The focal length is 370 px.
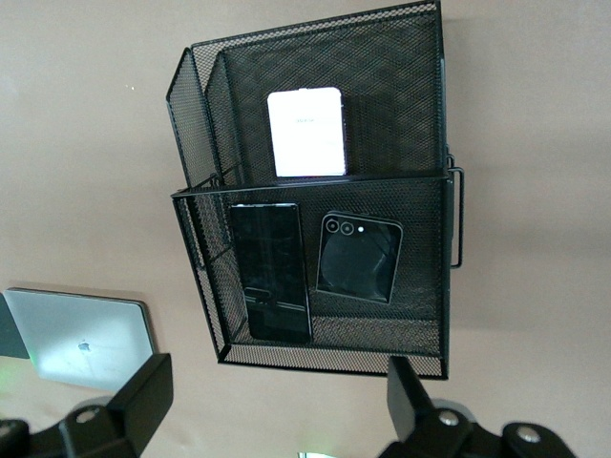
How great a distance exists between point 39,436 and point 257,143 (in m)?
0.40

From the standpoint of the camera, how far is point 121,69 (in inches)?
18.68

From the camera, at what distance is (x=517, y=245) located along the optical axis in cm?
43.1

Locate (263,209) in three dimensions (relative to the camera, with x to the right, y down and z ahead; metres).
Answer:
(-0.042, -0.020, 0.345)

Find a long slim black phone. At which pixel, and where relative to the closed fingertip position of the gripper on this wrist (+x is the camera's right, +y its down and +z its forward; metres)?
[271,270], offset (-0.025, -0.020, 0.202)

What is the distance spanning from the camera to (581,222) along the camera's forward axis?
1.327 feet

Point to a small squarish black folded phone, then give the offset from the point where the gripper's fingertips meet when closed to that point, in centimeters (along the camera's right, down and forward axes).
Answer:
(357, 256), offset (5.5, -3.7, 17.0)

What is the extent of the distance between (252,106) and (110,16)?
0.692 feet

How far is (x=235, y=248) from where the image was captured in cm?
37.0

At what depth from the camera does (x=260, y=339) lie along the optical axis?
1.349ft

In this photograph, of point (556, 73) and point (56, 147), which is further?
point (56, 147)

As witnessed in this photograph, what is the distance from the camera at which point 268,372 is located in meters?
0.61

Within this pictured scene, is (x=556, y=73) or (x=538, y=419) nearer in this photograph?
(x=556, y=73)

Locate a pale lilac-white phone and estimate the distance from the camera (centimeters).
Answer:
[306, 132], 35.7 centimeters

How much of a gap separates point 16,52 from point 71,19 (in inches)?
4.28

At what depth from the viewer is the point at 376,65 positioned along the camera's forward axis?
0.40 m

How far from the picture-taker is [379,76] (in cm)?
40.1

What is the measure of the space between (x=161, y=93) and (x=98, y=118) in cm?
11.2

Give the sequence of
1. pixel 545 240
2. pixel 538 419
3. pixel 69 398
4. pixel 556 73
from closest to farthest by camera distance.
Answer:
1. pixel 556 73
2. pixel 545 240
3. pixel 538 419
4. pixel 69 398

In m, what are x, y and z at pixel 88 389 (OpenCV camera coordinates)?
(-0.452, 0.328, 0.753)
